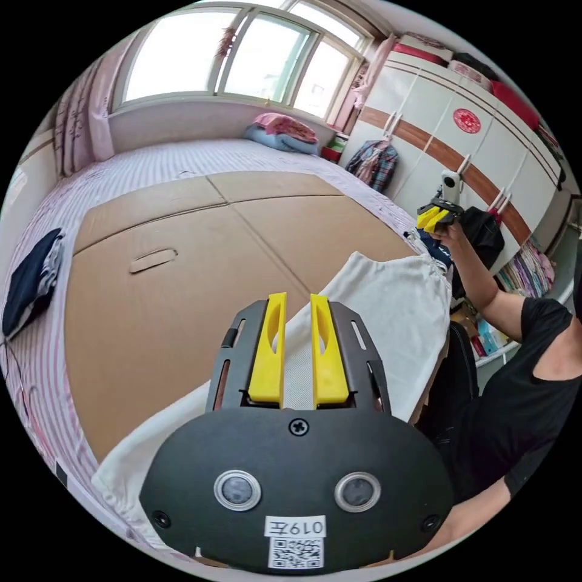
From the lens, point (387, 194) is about 2310 millimeters away.
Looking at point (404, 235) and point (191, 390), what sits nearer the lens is point (191, 390).
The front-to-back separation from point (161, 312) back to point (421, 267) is 389 millimeters.
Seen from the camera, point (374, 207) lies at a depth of 1273 millimeters.
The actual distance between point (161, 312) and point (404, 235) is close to 1433 millimeters.
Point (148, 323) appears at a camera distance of 287 millimeters.
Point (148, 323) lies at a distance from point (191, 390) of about 174 millimeters.
